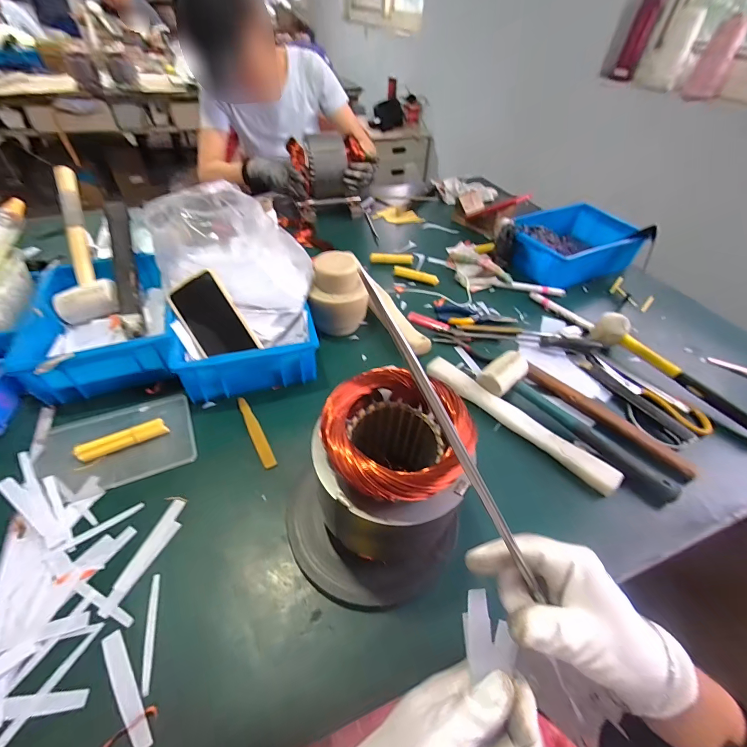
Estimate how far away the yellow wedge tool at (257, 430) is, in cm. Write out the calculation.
Edges: (239, 397), (272, 469)
Actual size across the line of sight: about 11.0 cm
Size in pixels = sqrt((272 - 239)^2 + (469 - 397)^2) = 79 px
Focal length: about 360 px
Distance = focal length * actual size / size in pixels = 360 * 11.0 / 79 = 50.1 cm
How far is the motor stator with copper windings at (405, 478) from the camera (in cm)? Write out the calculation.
Edges: (392, 366), (392, 565)
Actual size across the line of sight: about 20.1 cm
Size in pixels = 565 - 366 = 199 px
Distance = focal length * actual size / size in pixels = 360 * 20.1 / 199 = 36.4 cm
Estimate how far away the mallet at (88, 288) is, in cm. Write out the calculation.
Edges: (70, 168), (70, 325)
Actual size across the line of sight: about 27.0 cm
Size in pixels = 325 - 168 = 157 px
Distance = focal length * actual size / size in pixels = 360 * 27.0 / 157 = 61.9 cm
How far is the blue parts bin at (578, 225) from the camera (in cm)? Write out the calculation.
Edges: (514, 223), (655, 238)
Actual size across the line of sight: about 34.3 cm
Size in pixels = sqrt((655 - 514)^2 + (238 - 223)^2) = 142 px
Distance = focal length * actual size / size in pixels = 360 * 34.3 / 142 = 87.0 cm
